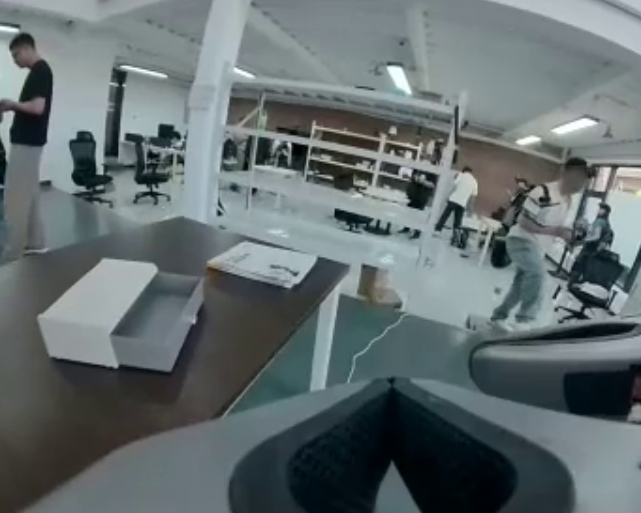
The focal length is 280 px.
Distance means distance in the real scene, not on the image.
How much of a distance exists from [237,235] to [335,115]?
4.675 meters

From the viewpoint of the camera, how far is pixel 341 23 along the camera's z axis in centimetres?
285.9

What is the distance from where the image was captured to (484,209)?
15.957ft

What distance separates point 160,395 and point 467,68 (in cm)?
435.3

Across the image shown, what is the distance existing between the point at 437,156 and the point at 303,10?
2529 millimetres

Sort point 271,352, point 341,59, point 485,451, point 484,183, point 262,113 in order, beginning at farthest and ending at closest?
point 484,183
point 341,59
point 262,113
point 271,352
point 485,451

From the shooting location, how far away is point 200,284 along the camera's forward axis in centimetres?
64.2

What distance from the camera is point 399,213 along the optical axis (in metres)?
2.225

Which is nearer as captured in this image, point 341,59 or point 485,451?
point 485,451

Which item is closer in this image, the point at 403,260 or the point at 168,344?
the point at 168,344

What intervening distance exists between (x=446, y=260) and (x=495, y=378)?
468.6cm

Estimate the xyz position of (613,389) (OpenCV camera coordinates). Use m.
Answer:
(0.108, 0.055, 0.067)

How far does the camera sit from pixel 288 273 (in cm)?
82.9

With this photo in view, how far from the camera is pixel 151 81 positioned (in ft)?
16.413

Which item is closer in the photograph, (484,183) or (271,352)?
(271,352)

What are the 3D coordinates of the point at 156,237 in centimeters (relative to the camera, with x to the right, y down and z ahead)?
(-59.0, -6.2, 98.7)

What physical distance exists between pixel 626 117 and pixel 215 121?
5.016 m

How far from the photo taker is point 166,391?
0.425m

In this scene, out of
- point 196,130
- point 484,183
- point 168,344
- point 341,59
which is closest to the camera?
point 168,344

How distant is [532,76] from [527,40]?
2.809 ft

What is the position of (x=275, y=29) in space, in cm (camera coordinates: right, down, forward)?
(-74.4, -303.5, 322.9)

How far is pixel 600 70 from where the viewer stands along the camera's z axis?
1.594m

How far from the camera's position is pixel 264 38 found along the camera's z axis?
356.3 cm
